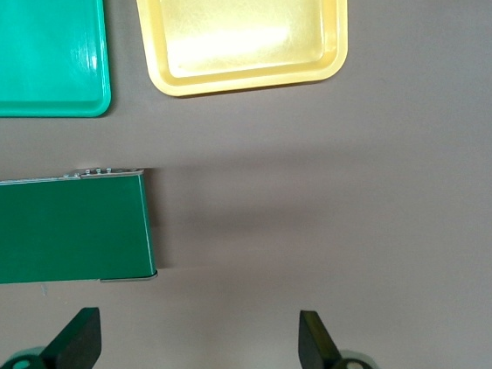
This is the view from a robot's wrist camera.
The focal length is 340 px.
Q: how far ahead along the gripper direction is the yellow tray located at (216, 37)
(Unit: mm) Answer in JSON.
A: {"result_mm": 329}
Q: Please state the horizontal and vertical adjustment that aligns the gripper's axis with the yellow tray. (Unit: mm) Answer in JSON. Positive means right and down.
A: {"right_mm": 2, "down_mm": -241}
